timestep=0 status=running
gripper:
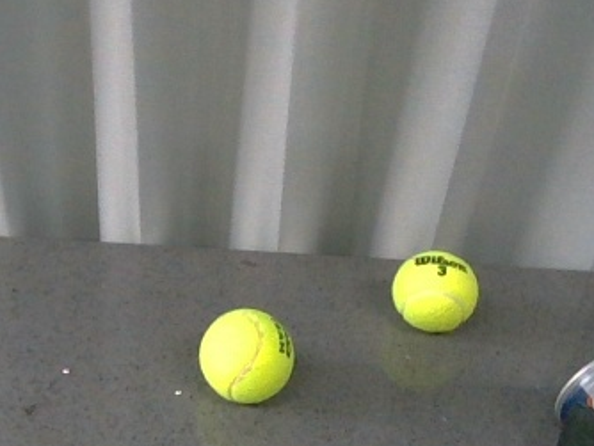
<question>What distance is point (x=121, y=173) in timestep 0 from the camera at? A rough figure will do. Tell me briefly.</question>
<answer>Its depth is about 67 cm.</answer>
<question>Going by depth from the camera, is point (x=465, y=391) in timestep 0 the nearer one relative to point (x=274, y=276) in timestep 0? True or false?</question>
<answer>true</answer>
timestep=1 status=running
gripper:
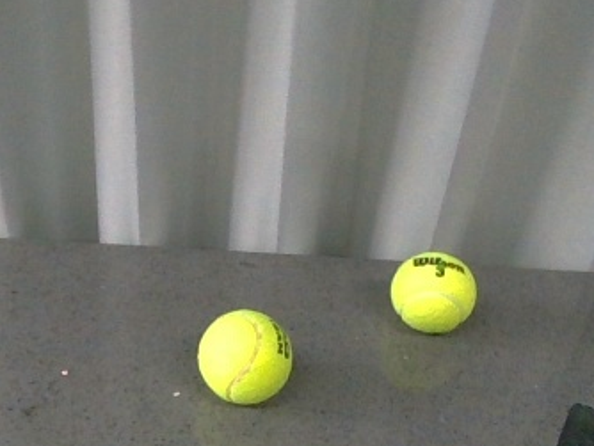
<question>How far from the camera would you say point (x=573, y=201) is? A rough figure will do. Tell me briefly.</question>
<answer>Maybe 73 cm.</answer>
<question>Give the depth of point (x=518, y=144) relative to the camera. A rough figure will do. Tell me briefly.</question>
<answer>Approximately 71 cm.</answer>
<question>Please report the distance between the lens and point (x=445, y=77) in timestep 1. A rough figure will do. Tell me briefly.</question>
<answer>Roughly 65 cm.</answer>
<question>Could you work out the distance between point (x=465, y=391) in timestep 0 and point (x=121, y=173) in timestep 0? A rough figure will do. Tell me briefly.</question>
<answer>~36 cm</answer>
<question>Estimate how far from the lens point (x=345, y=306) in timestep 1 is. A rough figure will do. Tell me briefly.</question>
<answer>Looks like 65 cm.</answer>
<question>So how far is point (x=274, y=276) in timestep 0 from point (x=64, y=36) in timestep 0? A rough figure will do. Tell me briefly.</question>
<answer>Around 29 cm, point to point.</answer>
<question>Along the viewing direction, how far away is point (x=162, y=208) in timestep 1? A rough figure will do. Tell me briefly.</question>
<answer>Around 70 cm.</answer>
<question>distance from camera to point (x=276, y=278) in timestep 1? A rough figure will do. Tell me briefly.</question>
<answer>Around 68 cm.</answer>
